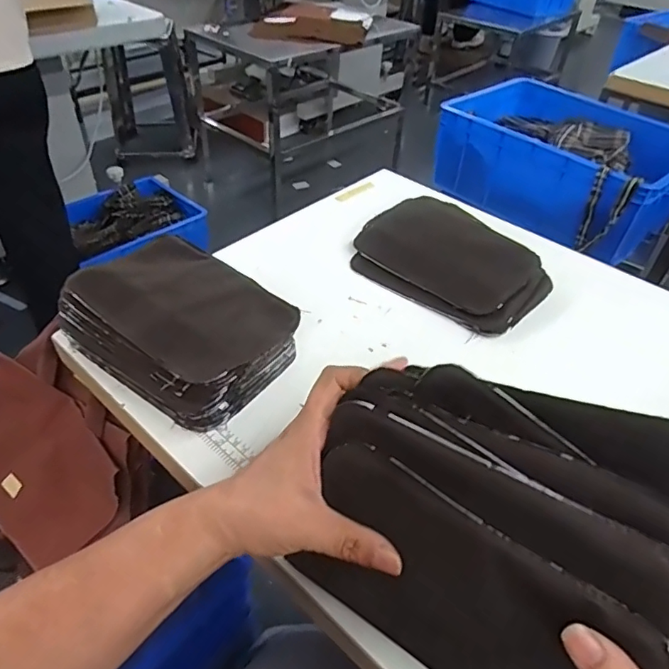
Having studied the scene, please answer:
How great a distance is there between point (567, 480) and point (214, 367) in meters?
0.260

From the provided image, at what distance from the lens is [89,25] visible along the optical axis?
1.332m

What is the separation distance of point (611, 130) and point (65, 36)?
1.294m

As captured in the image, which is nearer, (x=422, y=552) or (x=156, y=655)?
(x=422, y=552)

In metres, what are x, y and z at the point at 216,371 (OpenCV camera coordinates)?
(-0.091, 0.029, 0.406)

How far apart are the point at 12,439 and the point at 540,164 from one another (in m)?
1.075

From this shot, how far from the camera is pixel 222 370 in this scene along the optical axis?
0.408 metres

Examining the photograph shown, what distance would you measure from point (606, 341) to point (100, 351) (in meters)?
0.485

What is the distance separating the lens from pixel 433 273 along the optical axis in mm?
587

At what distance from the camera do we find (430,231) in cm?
62.8

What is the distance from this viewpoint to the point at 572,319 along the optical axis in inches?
21.83

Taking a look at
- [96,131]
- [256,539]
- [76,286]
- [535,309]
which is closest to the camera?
[256,539]

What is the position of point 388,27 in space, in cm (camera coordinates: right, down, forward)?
(22.6, -129.5, 221.3)

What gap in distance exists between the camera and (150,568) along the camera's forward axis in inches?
11.47

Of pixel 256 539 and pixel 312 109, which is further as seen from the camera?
pixel 312 109

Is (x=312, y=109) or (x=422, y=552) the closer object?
(x=422, y=552)

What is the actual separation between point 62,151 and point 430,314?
1.413 meters

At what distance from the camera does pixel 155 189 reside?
1.871m

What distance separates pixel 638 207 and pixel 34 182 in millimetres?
1410

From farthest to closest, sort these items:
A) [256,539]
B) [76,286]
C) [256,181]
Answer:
[256,181]
[76,286]
[256,539]

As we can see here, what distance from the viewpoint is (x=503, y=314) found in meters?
0.548

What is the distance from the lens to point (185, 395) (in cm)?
41.4

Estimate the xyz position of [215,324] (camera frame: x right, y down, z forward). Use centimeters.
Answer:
(-10.1, -0.8, 44.8)
